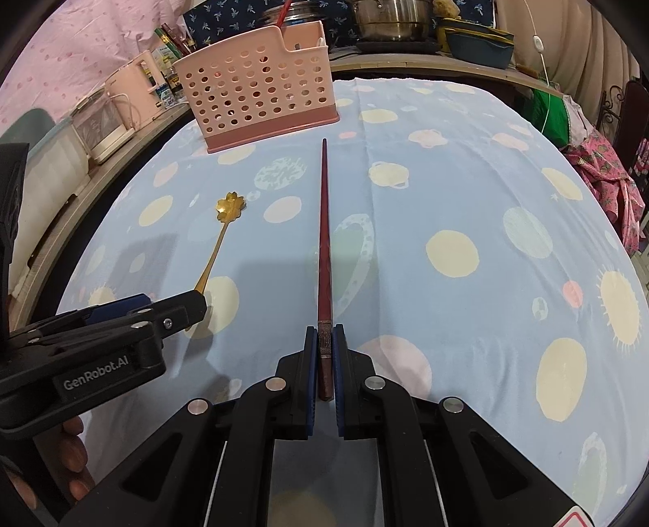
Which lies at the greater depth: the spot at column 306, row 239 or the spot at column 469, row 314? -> the spot at column 306, row 239
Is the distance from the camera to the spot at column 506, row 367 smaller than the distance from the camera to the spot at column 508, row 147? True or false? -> true
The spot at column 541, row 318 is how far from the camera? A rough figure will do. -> 10 cm
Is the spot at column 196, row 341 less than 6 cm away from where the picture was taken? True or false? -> false
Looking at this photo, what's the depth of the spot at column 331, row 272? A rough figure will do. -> 15 cm
